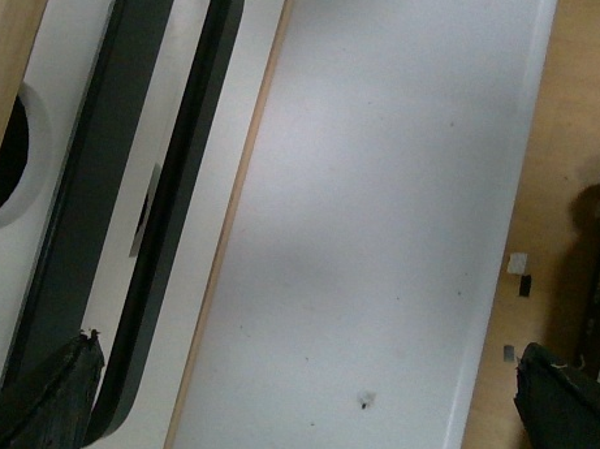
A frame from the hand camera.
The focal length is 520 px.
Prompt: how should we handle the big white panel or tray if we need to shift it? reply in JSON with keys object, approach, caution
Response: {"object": "large white panel or tray", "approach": "push slowly along an edge or grip a raised rim if there is one", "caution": "check it isn't fixed down and don't scrape the surface with the fingertips"}

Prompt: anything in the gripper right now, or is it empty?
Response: It looks empty, with the two dark fingers apart and nothing visible between their tips except the white surface further off.

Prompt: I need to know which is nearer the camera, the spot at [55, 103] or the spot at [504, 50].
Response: the spot at [55, 103]

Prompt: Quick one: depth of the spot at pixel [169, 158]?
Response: 0.164 m

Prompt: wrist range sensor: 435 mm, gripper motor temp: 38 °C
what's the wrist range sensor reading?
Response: The wrist range sensor reads 435 mm.

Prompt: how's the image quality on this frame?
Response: It's a bit dim, soft and grainy, but the main shapes are still readable.

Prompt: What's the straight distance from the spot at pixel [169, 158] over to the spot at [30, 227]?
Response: 0.047 m

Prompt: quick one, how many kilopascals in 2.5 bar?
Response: 2.5 bar is 250 kPa.

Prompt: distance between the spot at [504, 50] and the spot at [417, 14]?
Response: 0.055 m

